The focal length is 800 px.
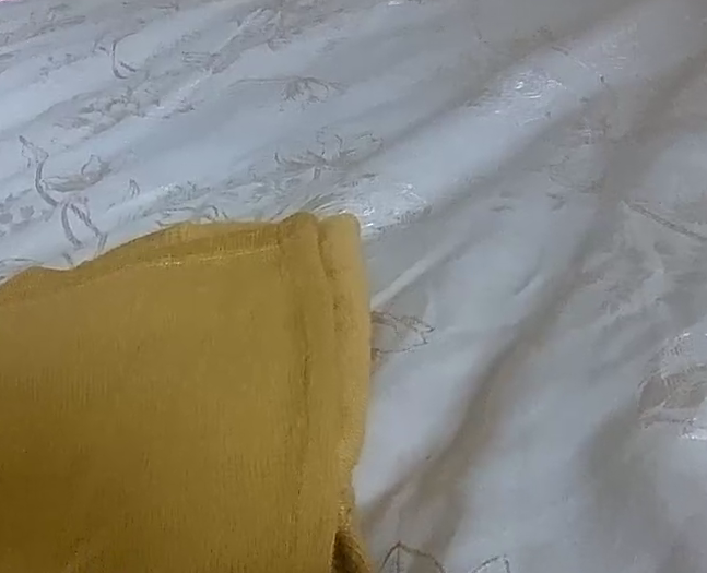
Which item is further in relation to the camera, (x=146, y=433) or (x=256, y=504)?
(x=146, y=433)

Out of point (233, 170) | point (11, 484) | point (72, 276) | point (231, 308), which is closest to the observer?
point (11, 484)

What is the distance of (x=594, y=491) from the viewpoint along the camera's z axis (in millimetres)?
187

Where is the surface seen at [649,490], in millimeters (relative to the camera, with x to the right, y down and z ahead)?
(72, 46, 182)

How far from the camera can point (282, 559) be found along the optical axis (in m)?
0.182

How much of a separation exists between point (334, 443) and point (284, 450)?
1.4cm

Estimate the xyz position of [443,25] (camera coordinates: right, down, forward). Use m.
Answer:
(0.060, -0.169, 0.508)

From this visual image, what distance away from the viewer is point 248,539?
0.618 ft

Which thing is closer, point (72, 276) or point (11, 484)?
point (11, 484)

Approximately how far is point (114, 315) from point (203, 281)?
0.035m

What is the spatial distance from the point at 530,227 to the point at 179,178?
0.188 m

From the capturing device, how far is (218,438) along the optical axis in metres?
0.221

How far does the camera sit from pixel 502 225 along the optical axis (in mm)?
310

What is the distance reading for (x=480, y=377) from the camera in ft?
0.778

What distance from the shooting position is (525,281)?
0.277m

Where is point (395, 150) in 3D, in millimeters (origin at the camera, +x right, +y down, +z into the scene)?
(20, -65, 382)

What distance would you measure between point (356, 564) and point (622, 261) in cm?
14.5

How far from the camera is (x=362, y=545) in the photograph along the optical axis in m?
0.187

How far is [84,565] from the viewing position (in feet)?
0.605

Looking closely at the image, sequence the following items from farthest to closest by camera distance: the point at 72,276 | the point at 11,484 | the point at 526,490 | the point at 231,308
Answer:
1. the point at 72,276
2. the point at 231,308
3. the point at 11,484
4. the point at 526,490

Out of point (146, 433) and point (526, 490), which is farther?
point (146, 433)

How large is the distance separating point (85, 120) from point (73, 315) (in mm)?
249
